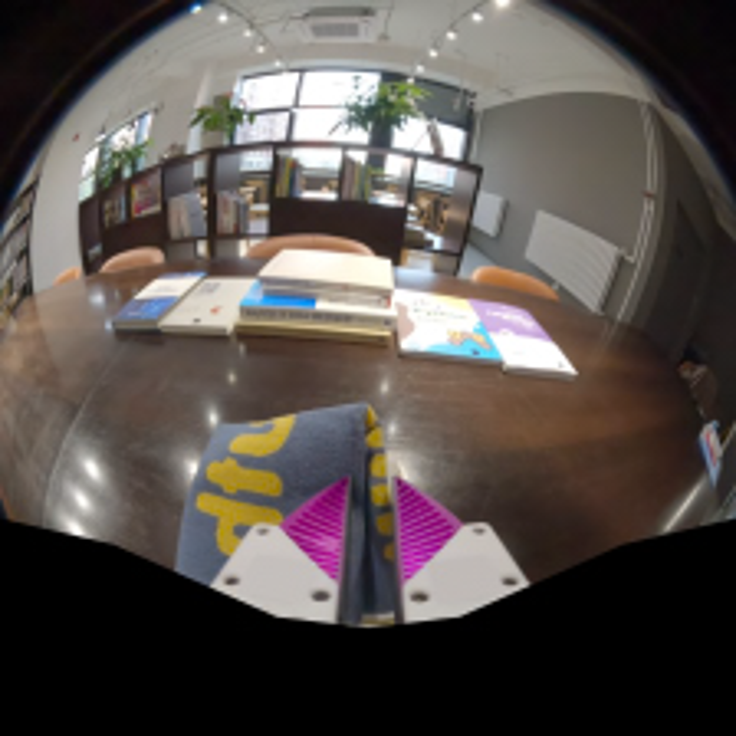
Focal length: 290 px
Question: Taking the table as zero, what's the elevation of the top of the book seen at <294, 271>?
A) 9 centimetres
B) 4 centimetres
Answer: A)

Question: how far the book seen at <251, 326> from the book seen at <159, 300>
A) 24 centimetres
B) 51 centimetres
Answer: A)

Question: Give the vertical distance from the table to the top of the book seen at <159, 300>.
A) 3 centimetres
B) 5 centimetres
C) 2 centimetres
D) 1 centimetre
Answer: A)

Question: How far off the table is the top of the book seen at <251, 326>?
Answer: 2 centimetres.

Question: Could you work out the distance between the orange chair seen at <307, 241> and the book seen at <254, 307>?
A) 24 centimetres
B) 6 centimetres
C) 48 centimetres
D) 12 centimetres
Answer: C)

